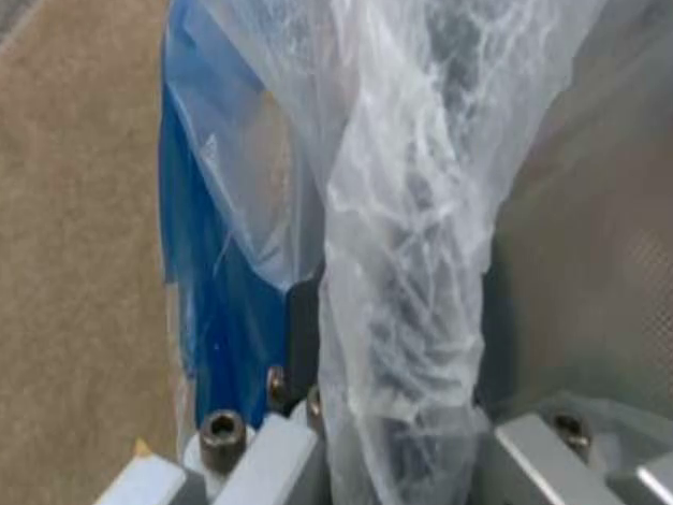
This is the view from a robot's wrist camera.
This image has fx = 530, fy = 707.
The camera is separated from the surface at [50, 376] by 34.7 centimetres.
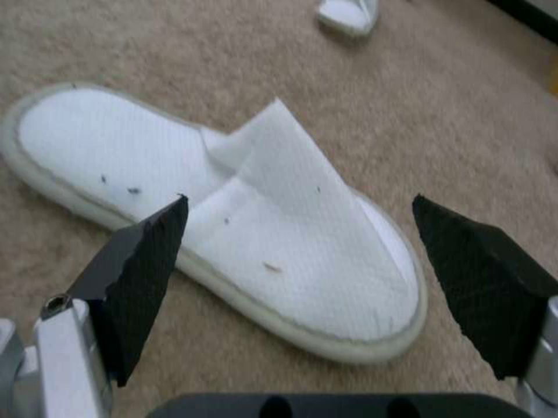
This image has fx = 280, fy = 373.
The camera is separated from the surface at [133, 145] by 19.0 centimetres.
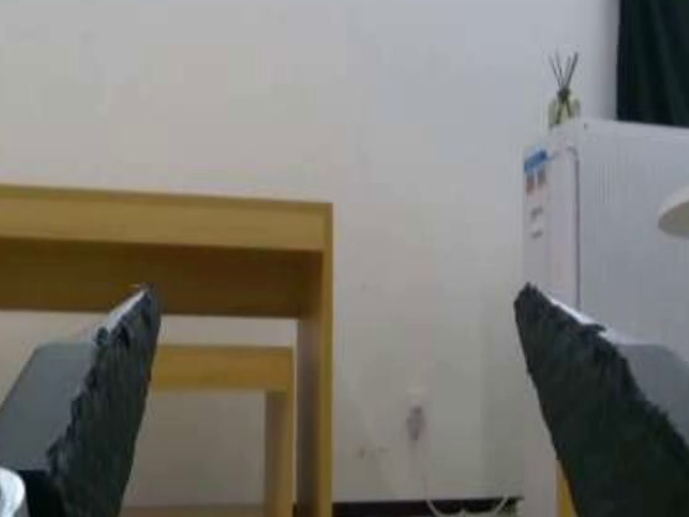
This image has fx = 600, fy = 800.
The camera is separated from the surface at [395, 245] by 234.9 centimetres.
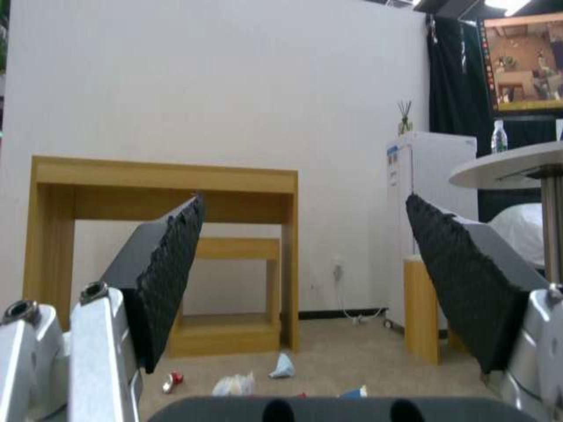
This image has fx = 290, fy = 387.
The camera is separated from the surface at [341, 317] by 225.9 centimetres.
